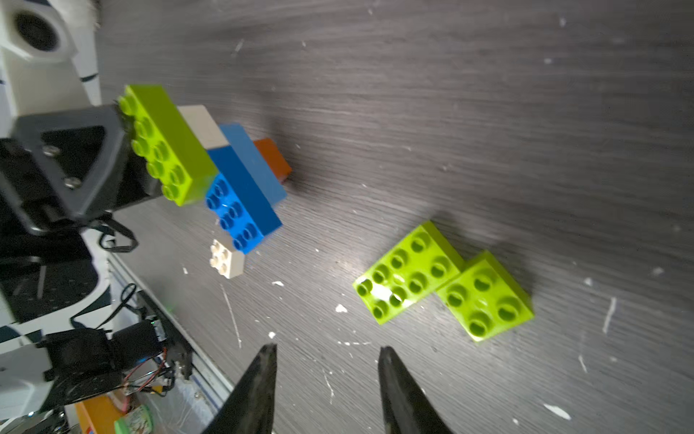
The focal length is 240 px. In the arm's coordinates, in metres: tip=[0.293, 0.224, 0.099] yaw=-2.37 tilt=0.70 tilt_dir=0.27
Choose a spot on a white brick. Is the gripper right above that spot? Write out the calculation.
White brick: at (227, 259)
Spot straight below the gripper: (411, 296)
Error right in the picture ≈ -0.199 m
Error up in the picture ≈ -0.015 m (measured parallel to the ground, though from here the point appears above the landing spot)
Picture right, in the arm's axes = (cos(yaw), sin(yaw)) = (cos(-2.37), sin(-2.37)) = (-0.717, -0.697)
Picture up, in the arm's axes = (-sin(yaw), cos(yaw)) = (0.697, -0.717)
Move = error right · picture right + error up · picture up = -0.199 · (-0.717, -0.697) + (-0.015) · (0.697, -0.717) = (0.132, 0.149) m
Target = tip + move = (0.293, 0.224) + (0.132, 0.149) = (0.425, 0.373) m
Distance to move = √(0.132² + 0.149²) = 0.199 m
Lined up (within 0.02 m)? 0.199 ≥ 0.02, so no
